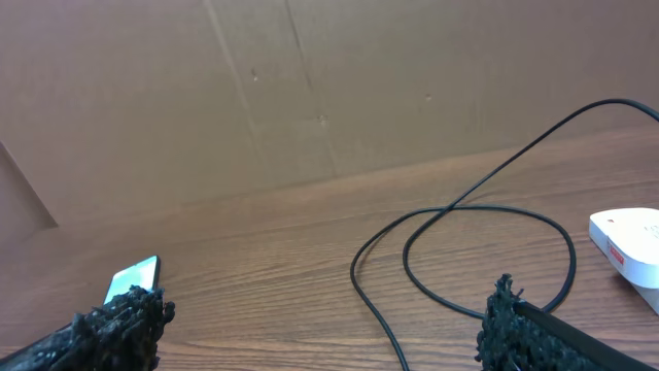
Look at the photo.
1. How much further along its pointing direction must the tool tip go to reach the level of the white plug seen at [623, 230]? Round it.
~18 centimetres
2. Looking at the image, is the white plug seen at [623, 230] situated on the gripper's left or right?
right
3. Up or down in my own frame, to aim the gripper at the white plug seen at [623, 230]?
down
